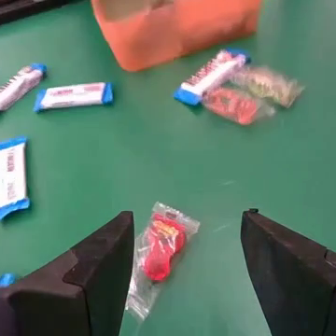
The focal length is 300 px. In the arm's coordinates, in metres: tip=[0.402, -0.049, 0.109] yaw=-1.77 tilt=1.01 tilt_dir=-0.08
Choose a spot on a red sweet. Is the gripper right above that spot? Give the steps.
Red sweet: pixel (161, 247)
Going straight down, the gripper lands at: (209, 303)
Error right in the image ≈ -0.031 m
Error up in the image ≈ 0.036 m
Image right, in the arm's axes = (cos(yaw), sin(yaw)) = (cos(-1.77), sin(-1.77)) = (-0.198, -0.980)
Image up, in the arm's axes = (-sin(yaw), cos(yaw)) = (0.980, -0.198)
Move = error right · image right + error up · image up = -0.031 · (-0.198, -0.980) + 0.036 · (0.980, -0.198) = (0.041, 0.023) m
Goal = tip + move = (0.402, -0.049) + (0.041, 0.023) = (0.443, -0.026) m
Distance to move = √(0.041² + 0.023²) = 0.047 m
Lined up (within 0.02 m)? 0.047 ≥ 0.02, so no
